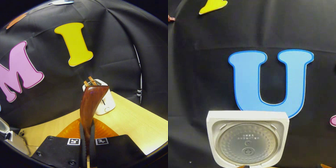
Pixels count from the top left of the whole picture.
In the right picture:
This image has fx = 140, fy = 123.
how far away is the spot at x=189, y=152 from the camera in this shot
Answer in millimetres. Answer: 689 mm
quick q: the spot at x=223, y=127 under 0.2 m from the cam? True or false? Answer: false
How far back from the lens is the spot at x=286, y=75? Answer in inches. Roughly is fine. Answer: 20 in
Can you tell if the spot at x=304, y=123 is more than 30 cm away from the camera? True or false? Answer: true
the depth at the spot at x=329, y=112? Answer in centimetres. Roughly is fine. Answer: 46 cm
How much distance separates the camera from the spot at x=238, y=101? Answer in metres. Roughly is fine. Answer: 0.59 m
